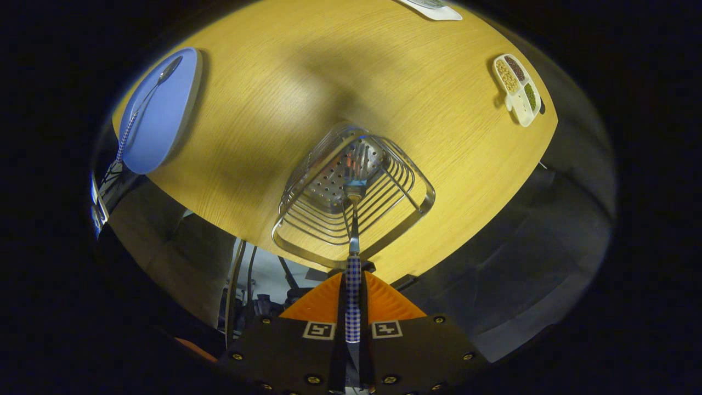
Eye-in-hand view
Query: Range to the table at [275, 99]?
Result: approximately 14.2 cm
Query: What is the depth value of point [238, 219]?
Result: approximately 21.8 cm
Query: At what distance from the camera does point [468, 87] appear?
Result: approximately 15.3 cm
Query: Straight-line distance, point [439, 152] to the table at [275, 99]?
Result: approximately 21.1 cm
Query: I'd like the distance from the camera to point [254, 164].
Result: approximately 18.0 cm
